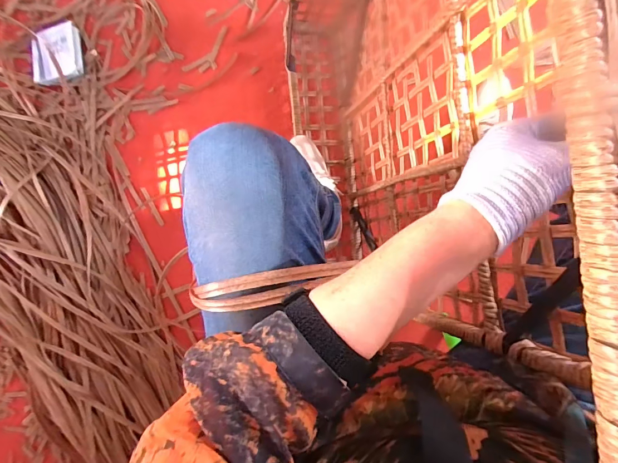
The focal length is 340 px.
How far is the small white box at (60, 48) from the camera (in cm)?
83.8
